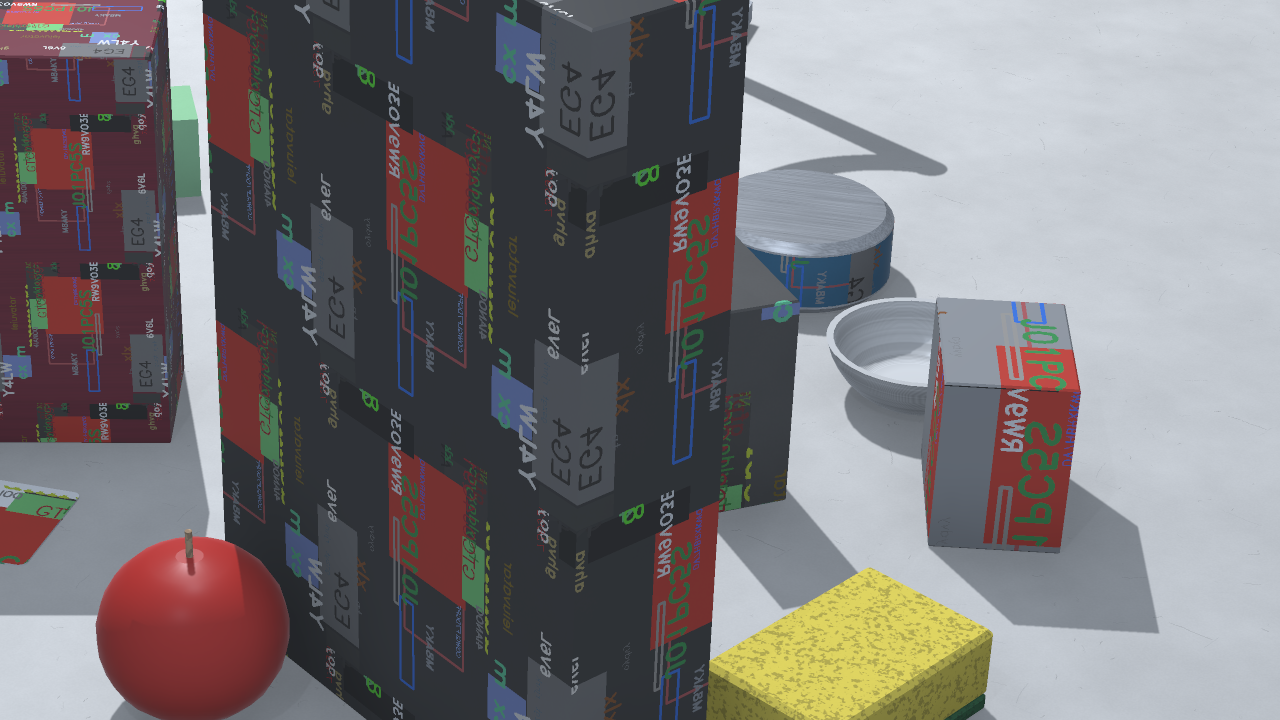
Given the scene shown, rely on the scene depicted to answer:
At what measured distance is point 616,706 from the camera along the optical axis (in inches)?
34.67

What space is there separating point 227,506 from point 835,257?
0.34 metres

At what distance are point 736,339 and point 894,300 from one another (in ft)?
0.54

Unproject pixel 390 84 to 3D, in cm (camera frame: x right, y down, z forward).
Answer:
(-7.5, -8.3, 83.8)

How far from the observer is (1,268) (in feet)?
3.56

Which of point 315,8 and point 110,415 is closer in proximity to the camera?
point 315,8

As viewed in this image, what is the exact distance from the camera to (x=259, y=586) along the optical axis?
0.95m

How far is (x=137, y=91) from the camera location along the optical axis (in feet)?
3.45

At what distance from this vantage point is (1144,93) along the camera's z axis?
1.48 meters

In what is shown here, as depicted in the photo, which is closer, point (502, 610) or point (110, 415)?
point (502, 610)

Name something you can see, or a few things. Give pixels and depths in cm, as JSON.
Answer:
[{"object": "box", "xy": [999, 425], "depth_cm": 105.3}]

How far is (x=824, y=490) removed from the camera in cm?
111.5

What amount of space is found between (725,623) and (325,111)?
0.27 meters

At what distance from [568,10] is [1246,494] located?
1.544ft

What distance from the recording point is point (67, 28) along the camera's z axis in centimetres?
106.7

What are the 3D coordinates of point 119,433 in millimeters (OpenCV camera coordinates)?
(-211, 30, 1124)

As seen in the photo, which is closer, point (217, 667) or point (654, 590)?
point (654, 590)

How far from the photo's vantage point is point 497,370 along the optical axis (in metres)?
0.84
